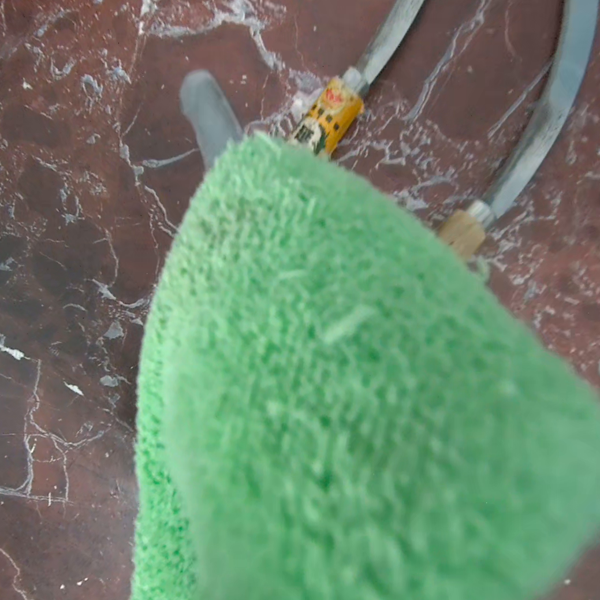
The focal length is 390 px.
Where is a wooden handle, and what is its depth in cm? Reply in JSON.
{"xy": [459, 233], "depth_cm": 19.1}
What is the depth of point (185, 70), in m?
0.233
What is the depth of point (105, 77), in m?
0.244
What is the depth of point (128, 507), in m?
0.266
